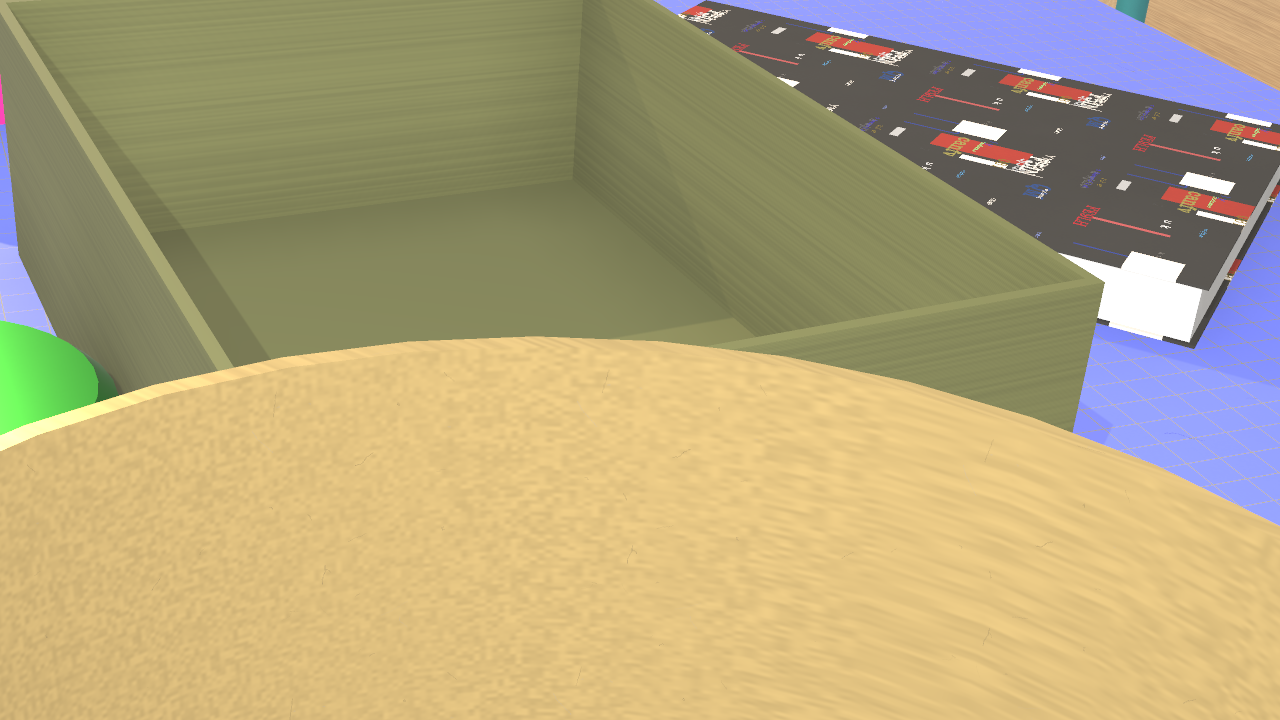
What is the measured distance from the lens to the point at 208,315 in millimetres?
485

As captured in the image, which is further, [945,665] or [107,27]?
[107,27]

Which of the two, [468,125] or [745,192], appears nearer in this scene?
[745,192]

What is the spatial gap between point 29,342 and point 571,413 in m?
0.20

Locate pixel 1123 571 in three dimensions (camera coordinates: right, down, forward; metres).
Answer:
(0.063, 0.028, 0.230)

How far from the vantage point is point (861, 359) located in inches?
13.66

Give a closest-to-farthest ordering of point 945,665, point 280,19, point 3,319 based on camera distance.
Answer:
point 945,665 < point 3,319 < point 280,19

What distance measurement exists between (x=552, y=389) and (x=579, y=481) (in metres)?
0.01

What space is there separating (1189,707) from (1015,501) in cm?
3.4

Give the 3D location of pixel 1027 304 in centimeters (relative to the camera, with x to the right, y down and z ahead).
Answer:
(7.9, -1.1, 36.2)

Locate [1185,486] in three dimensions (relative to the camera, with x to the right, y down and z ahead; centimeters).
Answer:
(6.8, 1.6, 22.2)

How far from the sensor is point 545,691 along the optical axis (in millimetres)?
269

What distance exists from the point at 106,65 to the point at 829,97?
255 millimetres

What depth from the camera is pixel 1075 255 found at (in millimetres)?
524

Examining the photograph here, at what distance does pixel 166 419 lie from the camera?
225 millimetres

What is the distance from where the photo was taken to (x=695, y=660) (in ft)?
0.87

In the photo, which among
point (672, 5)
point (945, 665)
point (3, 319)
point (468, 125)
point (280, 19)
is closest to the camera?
point (945, 665)

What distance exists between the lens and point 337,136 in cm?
54.4

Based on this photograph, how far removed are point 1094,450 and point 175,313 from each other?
0.594 feet

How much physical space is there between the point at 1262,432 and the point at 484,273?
22.3 cm

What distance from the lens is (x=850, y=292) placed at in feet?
1.48

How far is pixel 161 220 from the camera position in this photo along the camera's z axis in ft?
1.74

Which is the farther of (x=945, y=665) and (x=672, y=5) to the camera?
(x=672, y=5)
